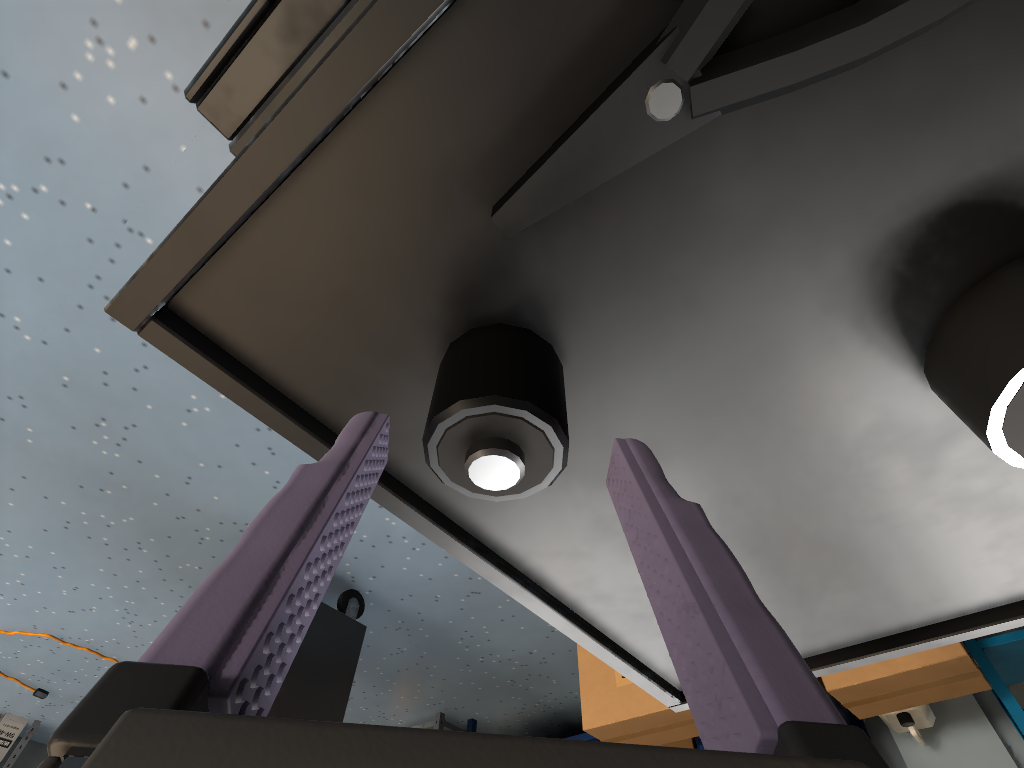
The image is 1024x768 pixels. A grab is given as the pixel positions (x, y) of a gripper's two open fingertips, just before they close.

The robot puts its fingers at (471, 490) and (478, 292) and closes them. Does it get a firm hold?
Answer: Yes

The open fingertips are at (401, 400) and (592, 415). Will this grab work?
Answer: Yes

